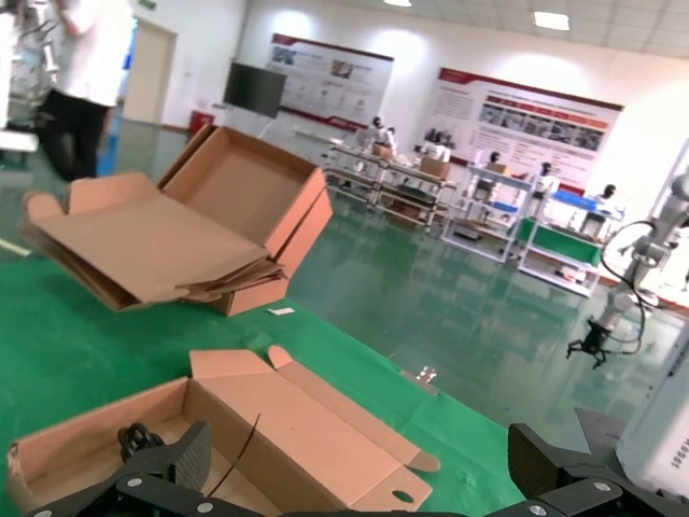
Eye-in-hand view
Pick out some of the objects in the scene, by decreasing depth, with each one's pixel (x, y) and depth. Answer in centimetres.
- red box: [198, 120], 662.5 cm
- wall poster: [343, 88], 658.4 cm
- black monitor: [257, 91], 628.7 cm
- open cardboard box: [379, 151], 590.2 cm
- metal shelf rack: [375, 181], 587.1 cm
- wall poster: [530, 127], 551.3 cm
- metal shelf rack: [466, 228], 547.2 cm
- open cardboard box: [440, 169], 528.9 cm
- open cardboard box: [504, 169], 507.7 cm
- metal shelf rack: [586, 289], 451.8 cm
- open cardboard box: [236, 211], 77.4 cm
- flat cardboard sheet: [154, 247], 61.1 cm
- open cardboard box: [311, 447], 46.6 cm
- black coiled cable: [134, 438], 40.8 cm

